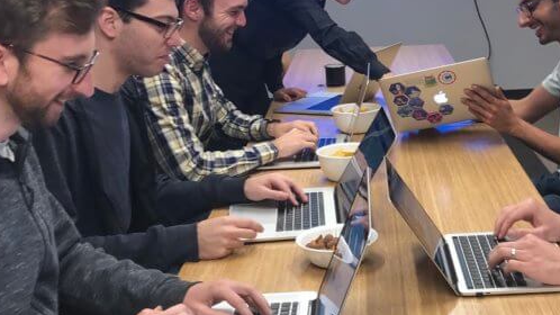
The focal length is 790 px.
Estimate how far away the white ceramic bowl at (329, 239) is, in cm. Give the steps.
Endpoints: (304, 257), (374, 229)
True size ≈ 15.4 cm
Size in pixels = √((374 - 304)² + (257 - 229)²) = 75 px
Depth = focal length × true size / size in pixels = 790 × 15.4 / 75 = 162.2 cm
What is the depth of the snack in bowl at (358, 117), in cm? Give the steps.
Endpoints: (331, 112), (378, 111)
True size ≈ 15.7 cm
Size in pixels = √((378 - 331)² + (112 - 111)²) = 47 px
Depth = focal length × true size / size in pixels = 790 × 15.7 / 47 = 263.9 cm
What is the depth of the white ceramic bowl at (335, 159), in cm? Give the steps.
Endpoints: (316, 152), (356, 152)
True size ≈ 10.8 cm
Size in pixels = 356 - 316 = 40 px
Depth = focal length × true size / size in pixels = 790 × 10.8 / 40 = 213.3 cm
